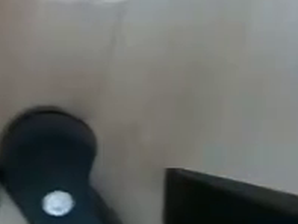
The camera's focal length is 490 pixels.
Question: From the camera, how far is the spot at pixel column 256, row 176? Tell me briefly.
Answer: 10.4 centimeters from the camera.

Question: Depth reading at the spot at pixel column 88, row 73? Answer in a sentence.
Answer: The spot at pixel column 88, row 73 sits about 8.5 centimeters away.

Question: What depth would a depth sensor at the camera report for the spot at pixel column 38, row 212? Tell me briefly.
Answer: Around 8.7 centimeters.

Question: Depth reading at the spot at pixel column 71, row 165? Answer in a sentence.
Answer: The depth is 8.6 centimeters.

